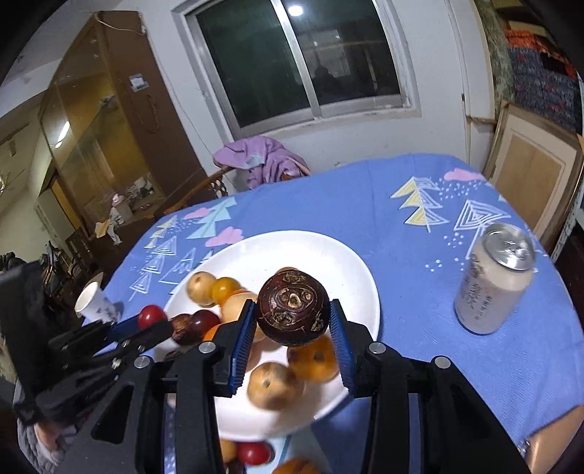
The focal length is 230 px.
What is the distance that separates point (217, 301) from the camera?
24.8cm

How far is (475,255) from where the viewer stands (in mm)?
135

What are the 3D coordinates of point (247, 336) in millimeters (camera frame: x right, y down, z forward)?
(-21, 39, 95)

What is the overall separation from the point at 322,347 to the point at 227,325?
0.312 feet

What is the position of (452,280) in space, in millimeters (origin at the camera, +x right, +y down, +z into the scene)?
(177, 35, 204)

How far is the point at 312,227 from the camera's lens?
0.35m

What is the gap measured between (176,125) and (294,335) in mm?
1476

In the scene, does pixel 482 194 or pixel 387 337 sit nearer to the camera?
pixel 387 337

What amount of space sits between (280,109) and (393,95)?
2.247 feet

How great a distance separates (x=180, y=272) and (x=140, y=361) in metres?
0.35

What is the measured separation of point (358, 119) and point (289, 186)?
88.4 centimetres

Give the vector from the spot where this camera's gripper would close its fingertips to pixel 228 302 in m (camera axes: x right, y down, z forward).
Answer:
(-0.058, 0.010, 0.059)

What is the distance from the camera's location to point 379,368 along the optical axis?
0.07m

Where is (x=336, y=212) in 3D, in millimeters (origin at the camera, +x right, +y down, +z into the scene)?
(70, -59, 358)

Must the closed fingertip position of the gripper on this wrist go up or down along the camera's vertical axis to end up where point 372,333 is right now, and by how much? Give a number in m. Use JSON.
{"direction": "down", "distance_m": 0.030}

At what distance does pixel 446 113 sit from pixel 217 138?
4.462ft

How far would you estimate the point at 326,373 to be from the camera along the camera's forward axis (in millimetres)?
154

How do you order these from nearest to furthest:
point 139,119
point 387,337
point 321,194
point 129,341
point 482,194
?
point 129,341 < point 387,337 < point 482,194 < point 321,194 < point 139,119

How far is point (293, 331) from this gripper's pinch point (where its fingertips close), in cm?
2.3

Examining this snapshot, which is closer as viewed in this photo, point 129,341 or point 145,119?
point 129,341

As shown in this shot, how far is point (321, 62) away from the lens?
92.8 centimetres

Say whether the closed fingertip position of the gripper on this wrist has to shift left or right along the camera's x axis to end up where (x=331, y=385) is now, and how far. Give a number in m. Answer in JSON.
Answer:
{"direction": "right", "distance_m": 0.030}

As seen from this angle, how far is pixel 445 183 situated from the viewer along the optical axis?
316 mm

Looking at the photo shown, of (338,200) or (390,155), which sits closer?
(338,200)

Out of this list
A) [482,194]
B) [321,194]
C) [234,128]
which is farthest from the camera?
[234,128]

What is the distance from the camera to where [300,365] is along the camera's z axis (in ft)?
0.51

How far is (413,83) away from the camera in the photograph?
2.711 ft
